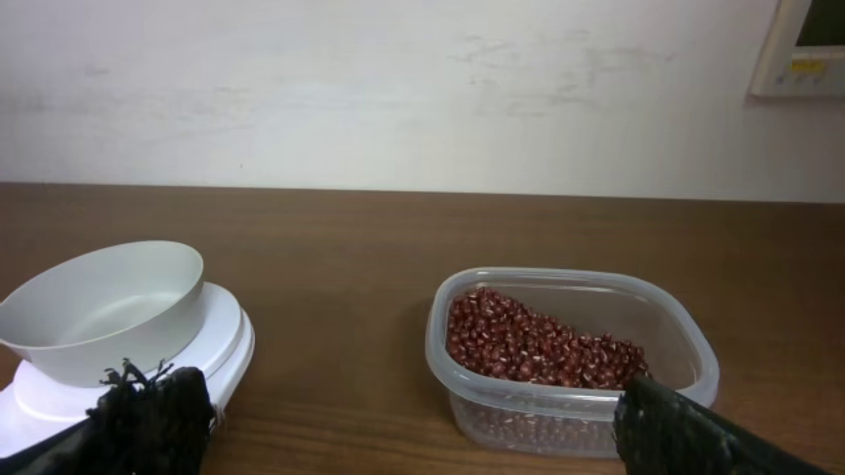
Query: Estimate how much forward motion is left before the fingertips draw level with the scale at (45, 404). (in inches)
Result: Around 4.9 in
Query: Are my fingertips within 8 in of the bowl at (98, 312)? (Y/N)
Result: N
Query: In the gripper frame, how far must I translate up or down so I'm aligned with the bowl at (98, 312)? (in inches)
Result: Down: 4.6 in
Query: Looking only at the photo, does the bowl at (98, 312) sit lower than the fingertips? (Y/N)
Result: N
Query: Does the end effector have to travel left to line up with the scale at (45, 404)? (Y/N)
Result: Y
